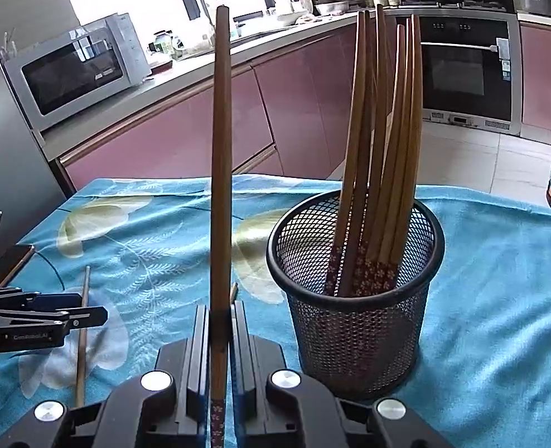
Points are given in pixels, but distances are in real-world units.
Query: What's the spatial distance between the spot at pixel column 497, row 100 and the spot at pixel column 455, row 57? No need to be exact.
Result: 38 centimetres
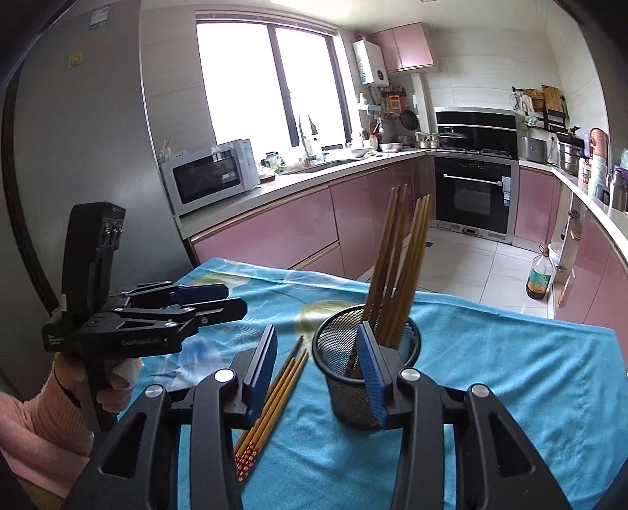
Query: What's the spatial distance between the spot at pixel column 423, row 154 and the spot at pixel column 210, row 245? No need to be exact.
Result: 200 centimetres
